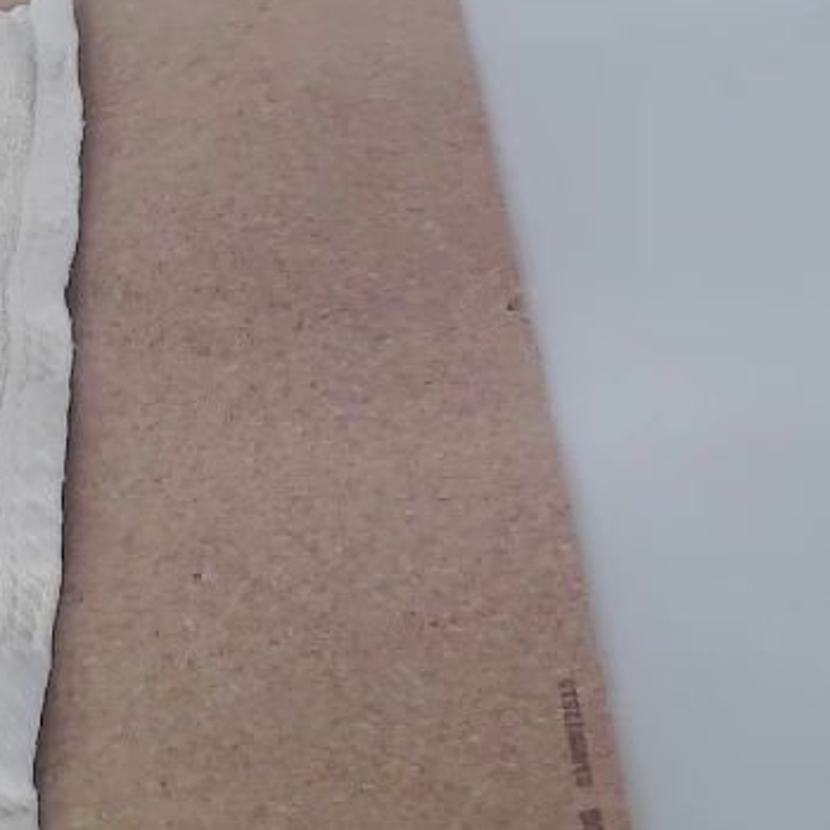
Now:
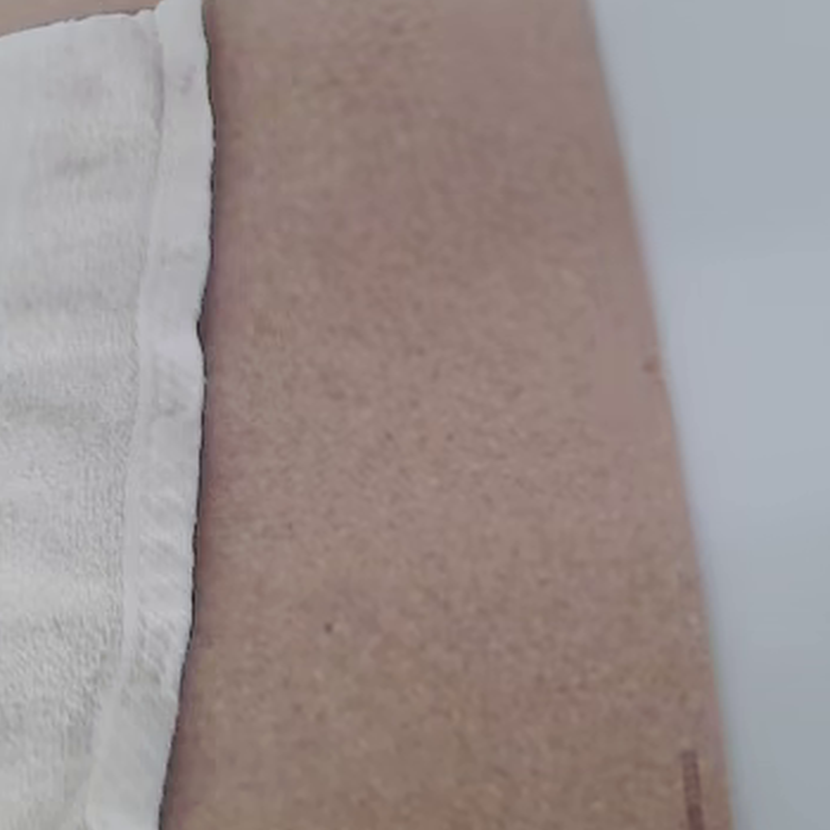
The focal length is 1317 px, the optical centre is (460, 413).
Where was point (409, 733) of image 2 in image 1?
[280, 677]
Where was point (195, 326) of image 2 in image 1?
[63, 294]
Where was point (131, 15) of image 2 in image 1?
[7, 11]
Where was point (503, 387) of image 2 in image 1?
[365, 334]
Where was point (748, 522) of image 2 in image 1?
[617, 451]
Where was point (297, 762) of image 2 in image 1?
[170, 712]
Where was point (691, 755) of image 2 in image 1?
[569, 683]
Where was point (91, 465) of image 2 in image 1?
out of view
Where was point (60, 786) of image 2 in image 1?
out of view
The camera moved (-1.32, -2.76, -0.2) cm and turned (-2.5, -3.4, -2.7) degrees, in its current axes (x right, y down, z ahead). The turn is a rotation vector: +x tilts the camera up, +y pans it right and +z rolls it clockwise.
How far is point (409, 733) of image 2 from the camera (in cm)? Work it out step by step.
Same point in image 1: (280, 677)
Lens distortion: too large to triangulate
Depth ≈ 28.1 cm
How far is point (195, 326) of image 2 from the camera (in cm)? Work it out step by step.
Same point in image 1: (63, 294)
Lens distortion: too large to triangulate
Depth ≈ 33.1 cm
